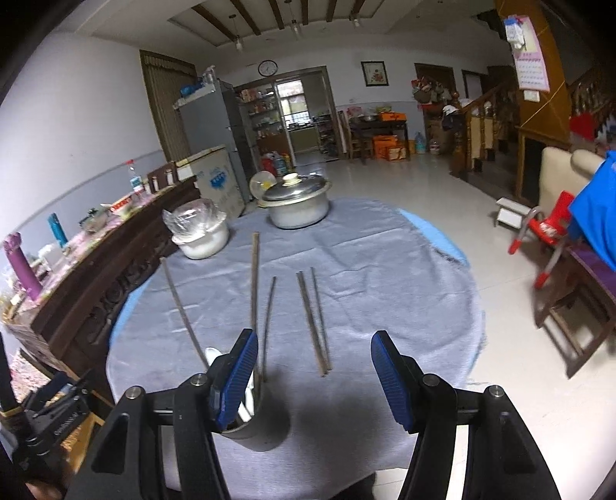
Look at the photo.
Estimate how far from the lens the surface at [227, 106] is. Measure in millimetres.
about 2322 millimetres
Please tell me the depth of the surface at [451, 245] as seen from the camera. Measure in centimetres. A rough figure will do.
about 46 centimetres
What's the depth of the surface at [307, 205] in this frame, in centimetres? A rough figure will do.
about 62 centimetres
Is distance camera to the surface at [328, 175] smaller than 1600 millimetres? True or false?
false
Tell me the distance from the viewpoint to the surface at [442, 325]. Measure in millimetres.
about 310 millimetres
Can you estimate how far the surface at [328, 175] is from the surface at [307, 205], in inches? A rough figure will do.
about 121 inches
